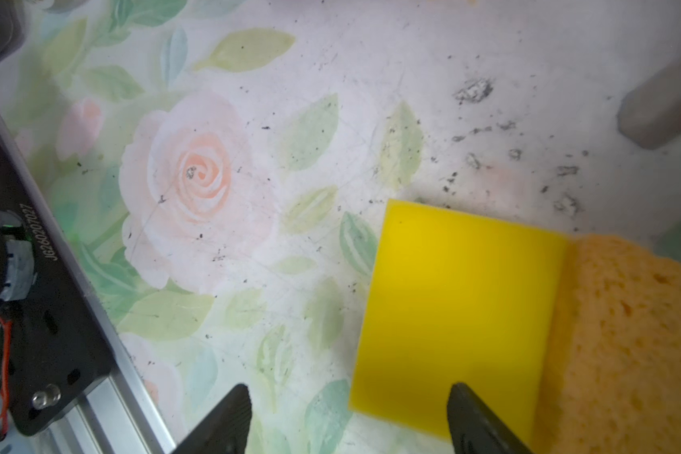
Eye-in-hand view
Next target the orange sponge @ x=648, y=352: what gripper-frame move gets the fingertips there (inches)? Use a full sentence.
Answer: The end effector reaches the orange sponge @ x=648, y=352 with its fingertips after moving 4.1 inches right, 0.6 inches up and 0.2 inches forward.
